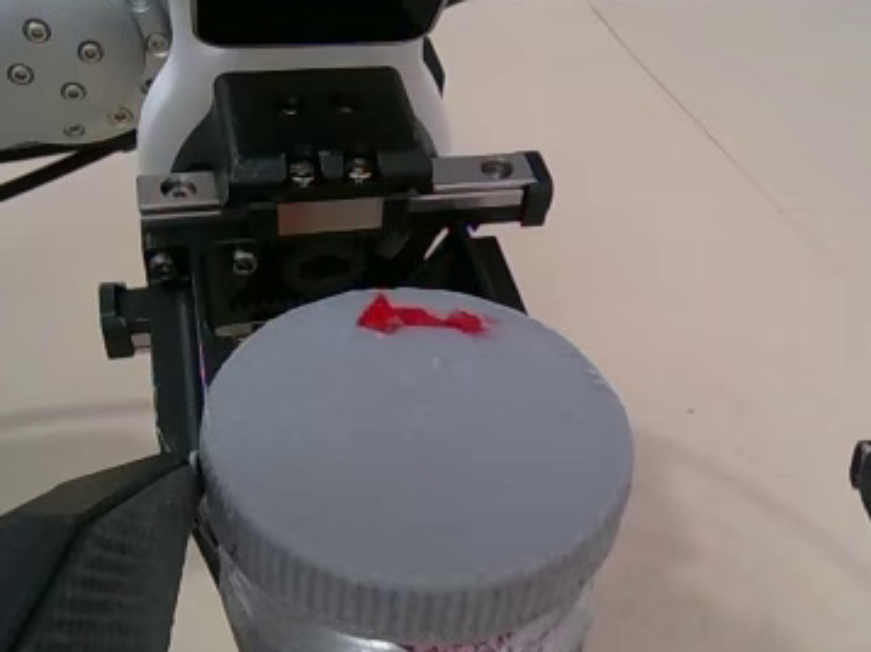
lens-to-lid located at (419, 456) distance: 0.10 meters.
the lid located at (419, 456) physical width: 0.05 meters.
